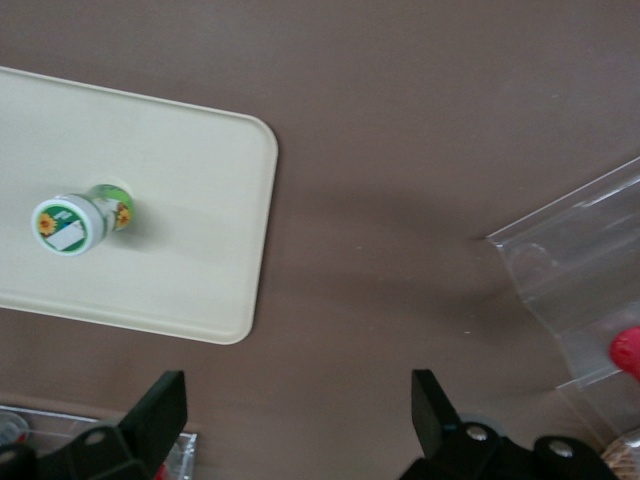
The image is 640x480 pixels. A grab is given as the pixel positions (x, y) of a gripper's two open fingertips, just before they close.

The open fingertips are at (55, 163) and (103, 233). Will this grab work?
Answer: No

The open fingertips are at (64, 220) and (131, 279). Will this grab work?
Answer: No

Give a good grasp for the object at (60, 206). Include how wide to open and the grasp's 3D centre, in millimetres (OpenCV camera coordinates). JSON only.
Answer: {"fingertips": [[60, 183], [103, 253]], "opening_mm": 76, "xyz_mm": [-234, -20, 369]}

